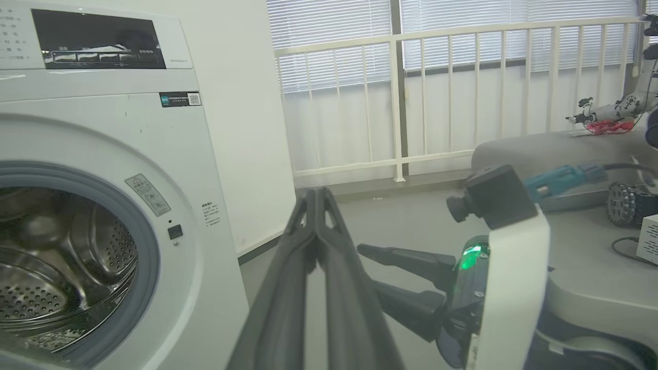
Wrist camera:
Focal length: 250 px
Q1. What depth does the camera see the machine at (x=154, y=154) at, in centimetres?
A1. 41.4 cm

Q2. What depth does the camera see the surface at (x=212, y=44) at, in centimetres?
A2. 101.6 cm

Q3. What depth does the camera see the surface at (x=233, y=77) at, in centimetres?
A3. 109.5 cm

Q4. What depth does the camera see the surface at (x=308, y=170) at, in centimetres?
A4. 201.5 cm

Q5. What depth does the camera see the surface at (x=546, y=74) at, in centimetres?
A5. 174.1 cm

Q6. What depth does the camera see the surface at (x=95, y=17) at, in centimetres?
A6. 35.9 cm

